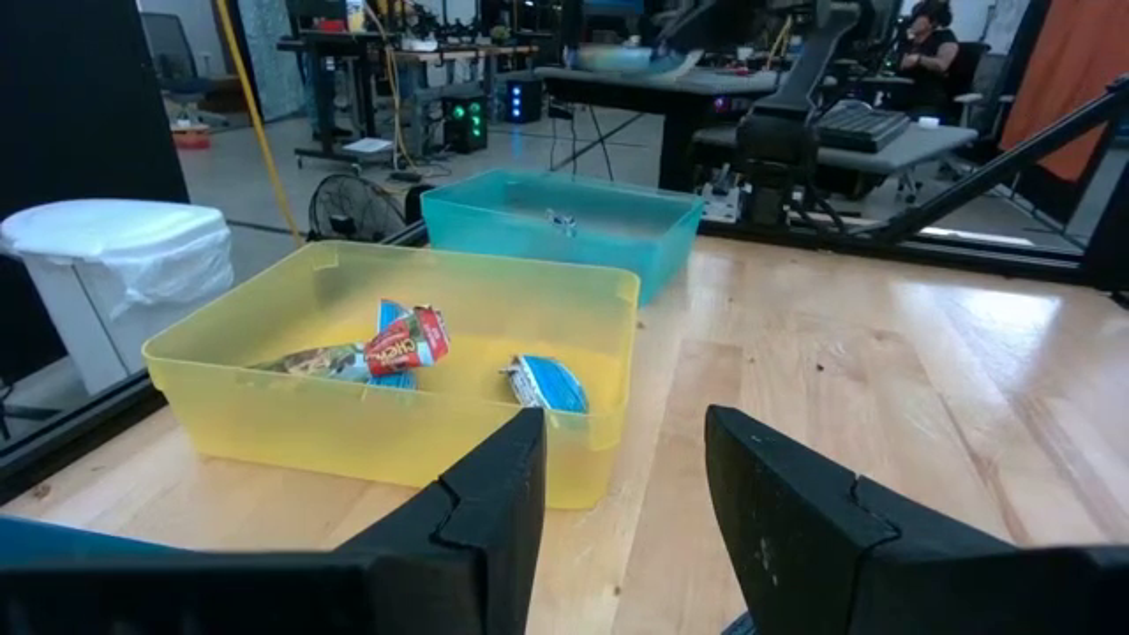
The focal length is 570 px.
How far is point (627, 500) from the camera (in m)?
0.318
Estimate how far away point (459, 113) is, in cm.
418.8
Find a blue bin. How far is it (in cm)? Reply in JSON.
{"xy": [484, 210], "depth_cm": 55.6}
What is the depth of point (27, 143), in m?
1.631
